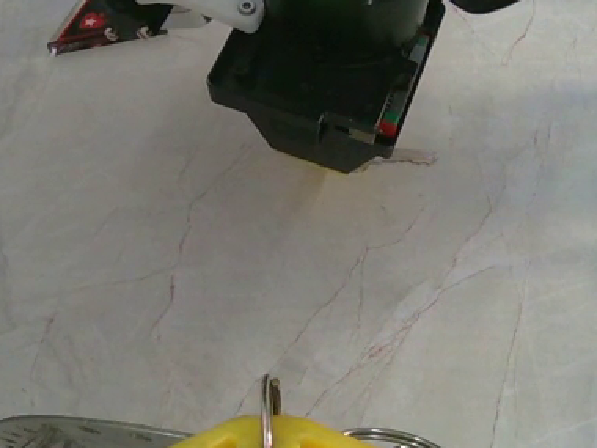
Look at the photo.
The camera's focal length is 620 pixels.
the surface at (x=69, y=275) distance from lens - 0.275 metres
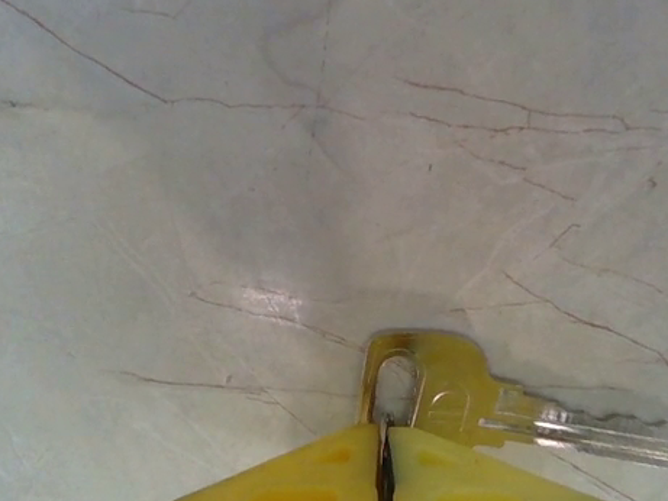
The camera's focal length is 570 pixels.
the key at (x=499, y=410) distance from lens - 0.092 metres
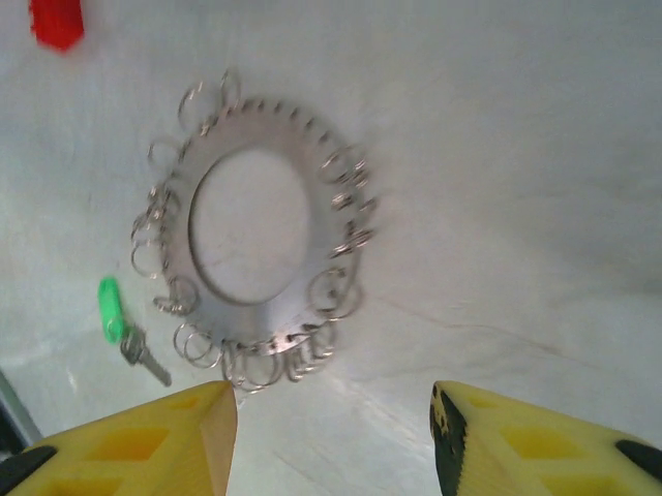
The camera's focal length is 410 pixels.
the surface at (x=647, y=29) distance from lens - 0.137 metres
